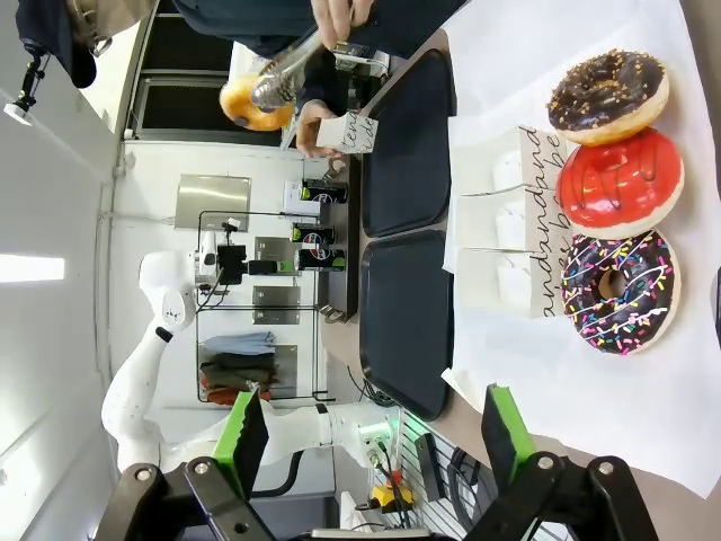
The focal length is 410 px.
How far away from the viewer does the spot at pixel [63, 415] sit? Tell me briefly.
It's roughly 239.5cm from the lens.

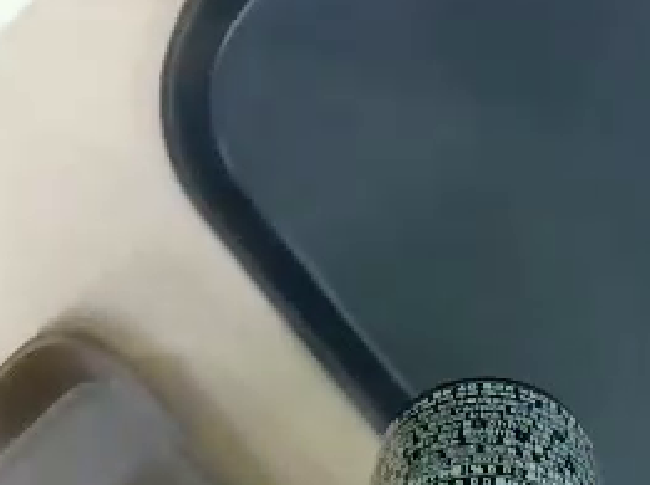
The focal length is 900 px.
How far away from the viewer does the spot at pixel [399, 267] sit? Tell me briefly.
It's roughly 28.7cm from the lens.

